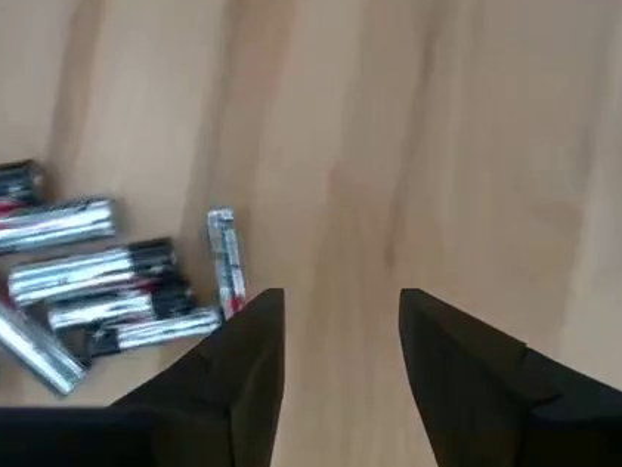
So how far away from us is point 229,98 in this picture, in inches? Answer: 6.3
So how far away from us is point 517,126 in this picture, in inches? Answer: 6.8
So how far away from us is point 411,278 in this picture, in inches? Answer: 6.6
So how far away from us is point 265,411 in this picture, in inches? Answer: 3.3
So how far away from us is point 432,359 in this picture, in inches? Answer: 3.4
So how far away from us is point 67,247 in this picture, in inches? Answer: 5.9
